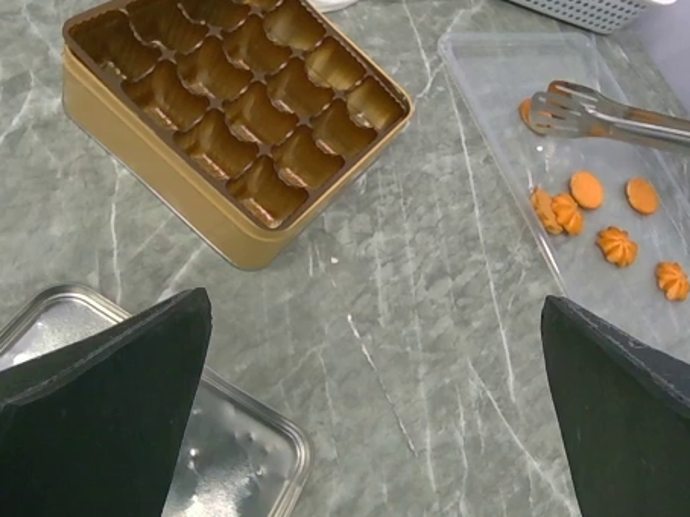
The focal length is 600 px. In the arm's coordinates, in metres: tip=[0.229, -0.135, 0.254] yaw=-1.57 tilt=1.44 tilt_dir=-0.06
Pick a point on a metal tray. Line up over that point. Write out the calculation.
Metal tray: at (245, 459)
Spot straight below the gripper: (195, 465)
Error right in the image ≈ 0.028 m
Error up in the image ≈ 0.006 m
Image right, in the arm's axes = (cos(yaw), sin(yaw)) = (cos(-1.57), sin(-1.57)) = (0.001, -1.000)
Image up, in the arm's axes = (-sin(yaw), cos(yaw)) = (1.000, 0.001)
Move = error right × image right + error up × image up = 0.028 × (0.001, -1.000) + 0.006 × (1.000, 0.001) = (0.006, -0.028) m
Goal = tip + move = (0.229, -0.135) + (0.006, -0.028) = (0.235, -0.163) m
Distance to move = √(0.006² + (-0.028)²) = 0.029 m
Lined up before moving (within 0.02 m)? 0.029 ≥ 0.02, so no
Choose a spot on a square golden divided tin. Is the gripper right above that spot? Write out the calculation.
Square golden divided tin: at (208, 76)
Spot straight below the gripper: (195, 465)
Error right in the image ≈ -0.045 m (as if seen from straight overhead; perspective puts the point's pixel right of the landing spot)
Error up in the image ≈ 0.246 m
Image right, in the arm's axes = (cos(yaw), sin(yaw)) = (cos(-1.57), sin(-1.57)) = (0.001, -1.000)
Image up, in the arm's axes = (-sin(yaw), cos(yaw)) = (1.000, 0.001)
Move = error right × image right + error up × image up = -0.045 × (0.001, -1.000) + 0.246 × (1.000, 0.001) = (0.246, 0.045) m
Goal = tip + move = (0.229, -0.135) + (0.246, 0.045) = (0.475, -0.090) m
Distance to move = √(0.246² + 0.045²) = 0.250 m
Lined up (within 0.02 m)? 0.250 ≥ 0.02, so no
